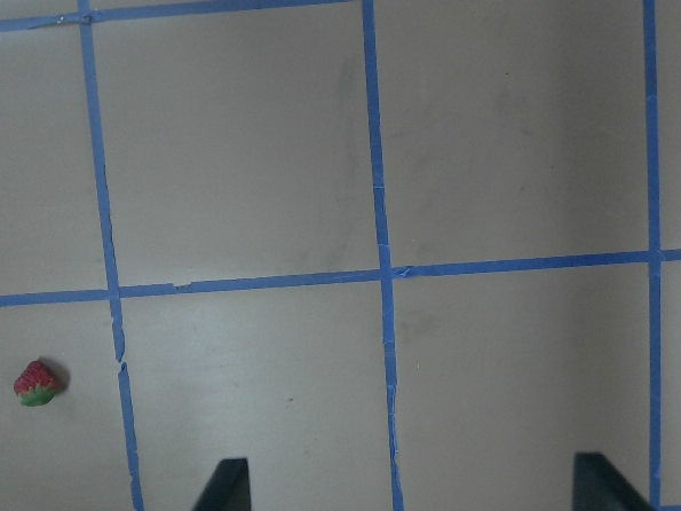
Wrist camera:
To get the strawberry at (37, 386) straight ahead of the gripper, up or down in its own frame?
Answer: Down
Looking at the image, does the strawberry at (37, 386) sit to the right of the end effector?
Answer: No
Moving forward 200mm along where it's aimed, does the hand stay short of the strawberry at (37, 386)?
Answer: Yes
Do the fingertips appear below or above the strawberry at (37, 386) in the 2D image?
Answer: Below
